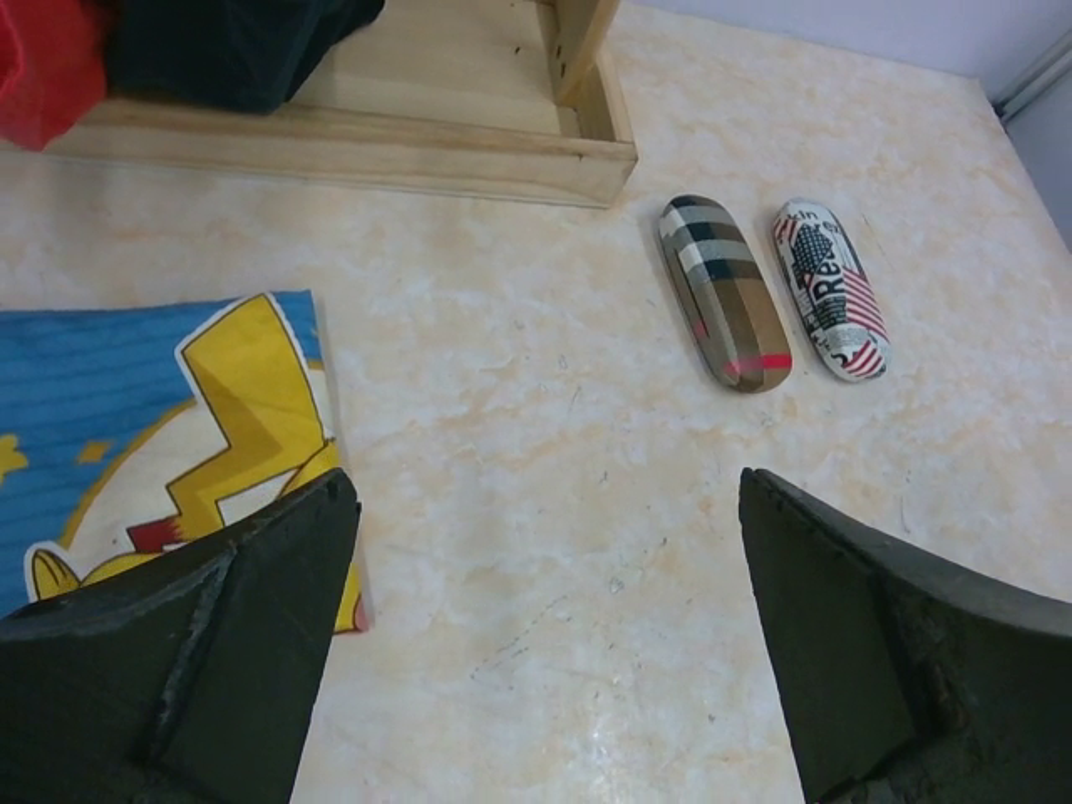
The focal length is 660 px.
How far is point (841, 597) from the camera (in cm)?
9.7
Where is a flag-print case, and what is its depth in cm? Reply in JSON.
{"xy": [821, 263], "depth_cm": 49.5}
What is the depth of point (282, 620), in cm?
10.8
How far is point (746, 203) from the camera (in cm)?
55.5
